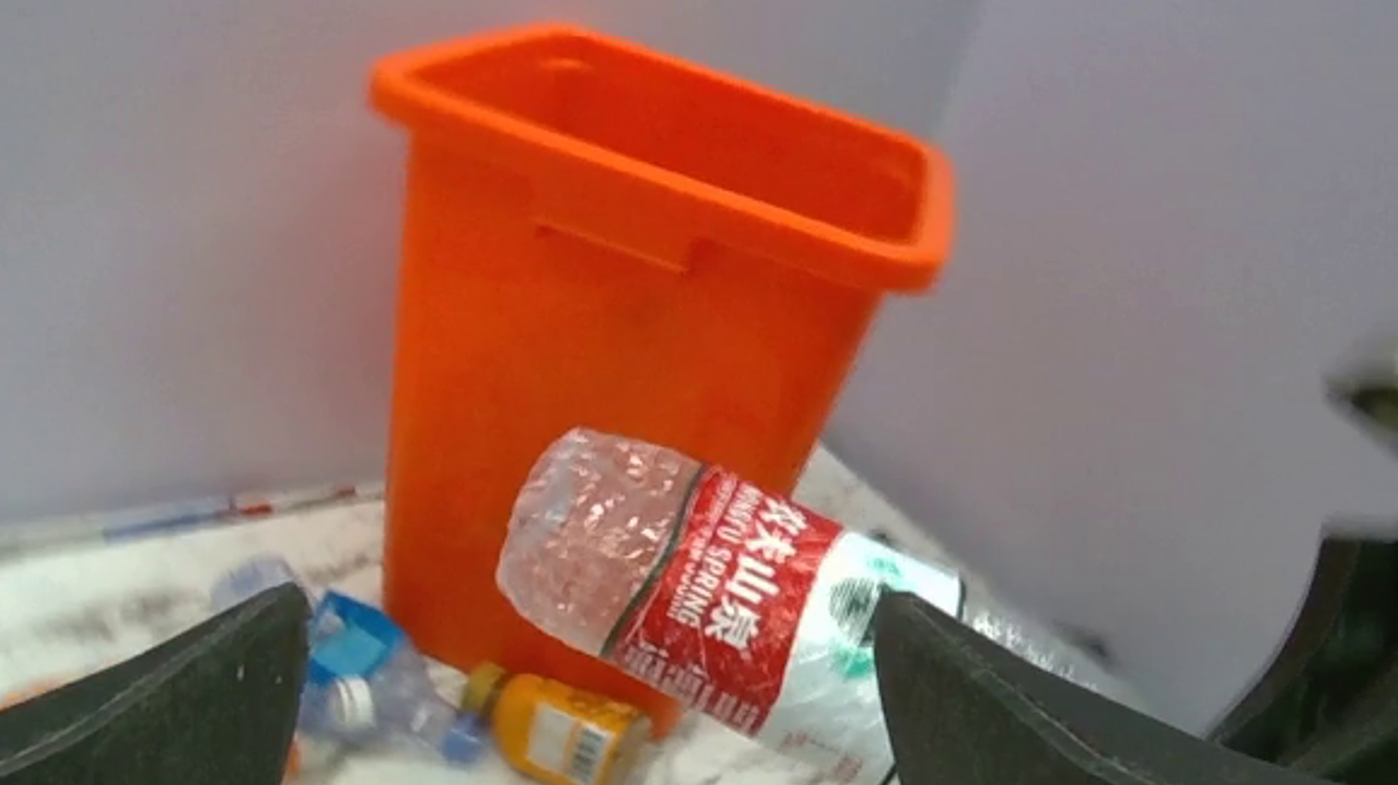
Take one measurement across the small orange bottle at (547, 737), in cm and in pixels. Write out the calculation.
True size ≈ 6.1 cm
Opposite edges: (535, 777), (565, 685)
Apparent size = √((565 - 535)² + (777 - 685)²) = 97 px
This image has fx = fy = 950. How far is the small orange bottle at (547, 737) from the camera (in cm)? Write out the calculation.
Distance = focal length · true size / apparent size = 950 · 6.1 / 97 = 59.7 cm
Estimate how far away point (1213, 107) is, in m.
0.72
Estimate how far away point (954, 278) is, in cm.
93.3
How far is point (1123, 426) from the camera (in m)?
0.82
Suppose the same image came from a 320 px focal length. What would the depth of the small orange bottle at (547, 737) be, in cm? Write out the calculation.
Distance = focal length · true size / apparent size = 320 · 6.1 / 97 = 20.1 cm
